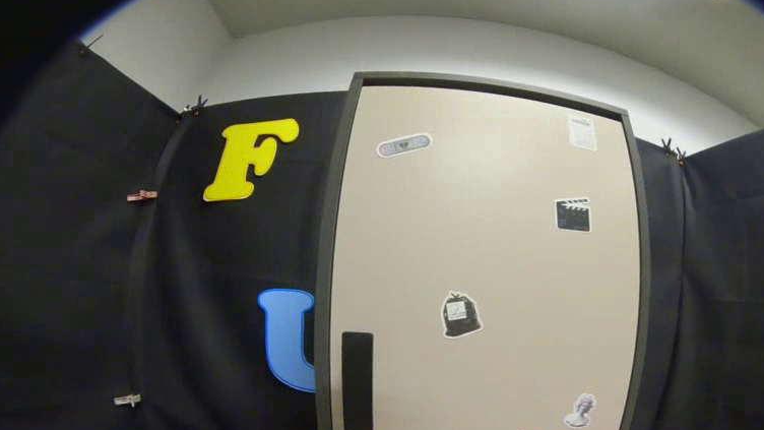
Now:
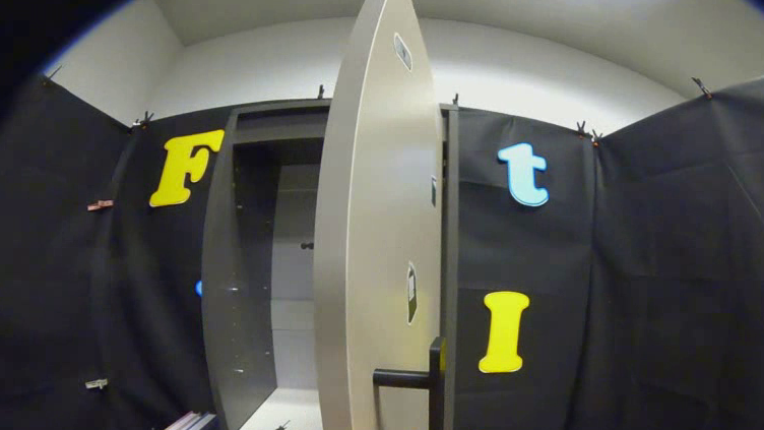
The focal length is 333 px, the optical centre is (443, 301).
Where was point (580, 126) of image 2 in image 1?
[666, 143]
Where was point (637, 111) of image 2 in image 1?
[712, 131]
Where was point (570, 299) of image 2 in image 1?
[660, 322]
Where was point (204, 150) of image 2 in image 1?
[271, 140]
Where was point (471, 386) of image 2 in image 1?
hidden
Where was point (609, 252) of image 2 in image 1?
[698, 274]
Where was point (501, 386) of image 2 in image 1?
hidden
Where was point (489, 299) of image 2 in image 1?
hidden
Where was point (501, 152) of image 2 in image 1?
hidden
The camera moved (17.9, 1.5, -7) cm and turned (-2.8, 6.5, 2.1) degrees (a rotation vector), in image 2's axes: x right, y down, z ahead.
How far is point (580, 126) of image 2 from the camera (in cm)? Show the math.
Match in image 1: (666, 143)
Lens distortion: too large to triangulate
Estimated depth ≈ 104.5 cm
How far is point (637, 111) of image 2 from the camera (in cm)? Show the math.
Match in image 1: (712, 131)
Lens distortion: too large to triangulate
Estimated depth ≈ 112.7 cm
